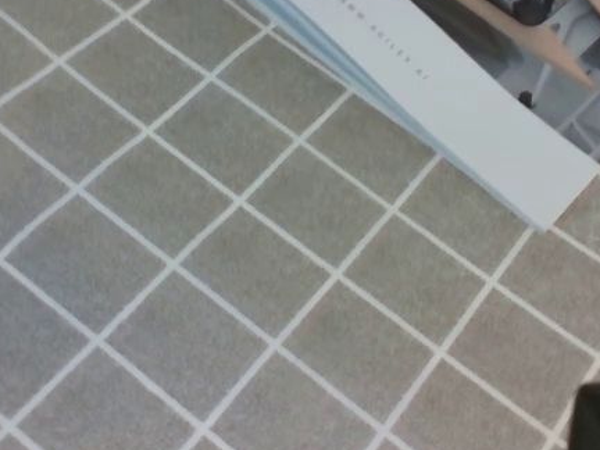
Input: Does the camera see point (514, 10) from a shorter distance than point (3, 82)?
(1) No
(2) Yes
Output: 1
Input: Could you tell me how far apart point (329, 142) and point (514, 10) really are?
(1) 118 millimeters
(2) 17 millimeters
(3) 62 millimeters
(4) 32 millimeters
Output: 1
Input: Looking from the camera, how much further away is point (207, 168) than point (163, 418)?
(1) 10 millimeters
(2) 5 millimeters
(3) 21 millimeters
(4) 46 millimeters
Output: 4
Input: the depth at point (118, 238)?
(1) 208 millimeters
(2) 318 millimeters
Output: 2
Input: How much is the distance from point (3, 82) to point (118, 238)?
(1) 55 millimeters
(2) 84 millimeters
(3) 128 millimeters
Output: 2
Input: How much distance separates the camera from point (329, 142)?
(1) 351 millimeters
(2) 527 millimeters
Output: 1
